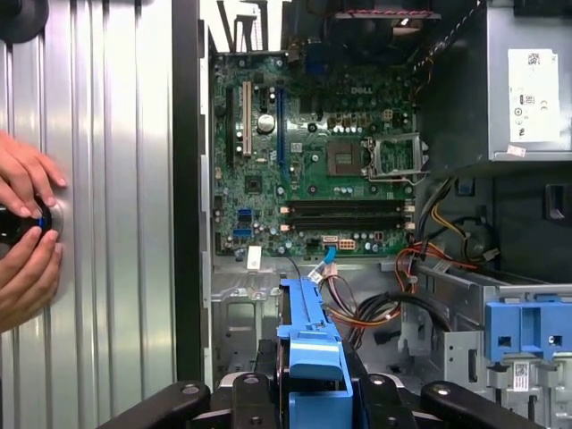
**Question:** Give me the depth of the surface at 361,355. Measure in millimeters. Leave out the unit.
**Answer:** 449

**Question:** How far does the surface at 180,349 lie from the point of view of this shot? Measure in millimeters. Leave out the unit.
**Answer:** 272

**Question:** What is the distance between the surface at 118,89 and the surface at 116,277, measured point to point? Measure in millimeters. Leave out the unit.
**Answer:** 236

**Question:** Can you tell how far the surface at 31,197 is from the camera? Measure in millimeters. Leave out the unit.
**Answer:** 398

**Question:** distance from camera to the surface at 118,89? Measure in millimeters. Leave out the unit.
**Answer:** 440

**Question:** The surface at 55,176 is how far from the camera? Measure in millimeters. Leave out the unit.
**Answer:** 424

